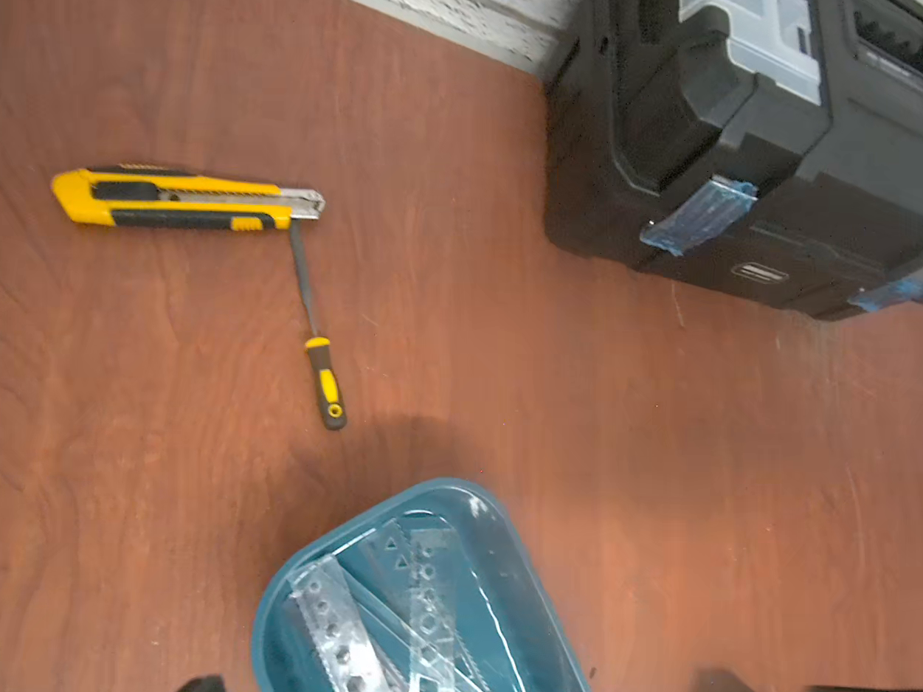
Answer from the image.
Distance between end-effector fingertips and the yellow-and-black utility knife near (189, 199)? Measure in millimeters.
343 mm.
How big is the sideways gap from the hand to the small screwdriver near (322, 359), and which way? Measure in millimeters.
Left: 99 mm.
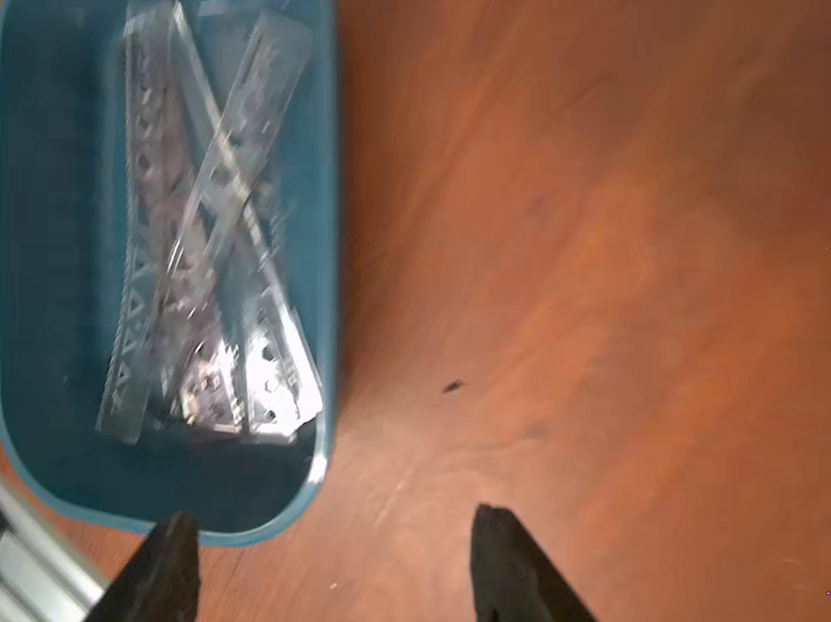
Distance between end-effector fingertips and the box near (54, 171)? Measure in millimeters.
256 mm.
